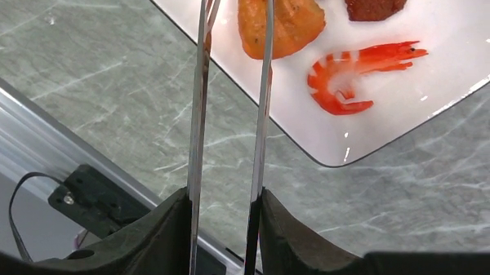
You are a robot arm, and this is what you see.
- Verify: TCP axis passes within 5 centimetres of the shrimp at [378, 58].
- Nope
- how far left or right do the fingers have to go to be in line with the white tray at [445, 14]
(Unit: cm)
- About 13 centimetres right.
